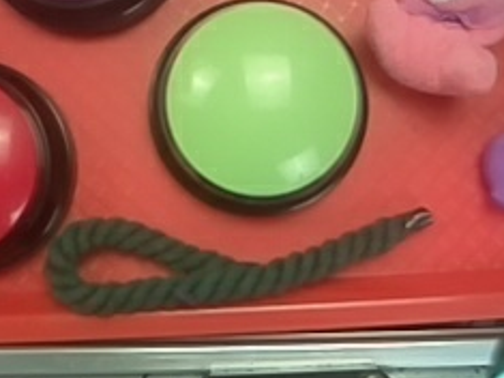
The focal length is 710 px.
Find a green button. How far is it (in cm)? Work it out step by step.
Pixel: (262, 102)
Edge pixels: (155, 106), (365, 106)
Size in the image = 365 - 155 = 210 px
Actual size: about 8.0 cm
Distance from the camera = focal length * actual size / size in the image = 710 * 8.0 / 210 = 27.0 cm
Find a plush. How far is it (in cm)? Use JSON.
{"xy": [451, 9], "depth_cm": 27.0}
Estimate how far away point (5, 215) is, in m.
0.266
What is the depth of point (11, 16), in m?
0.298
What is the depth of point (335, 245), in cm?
28.9
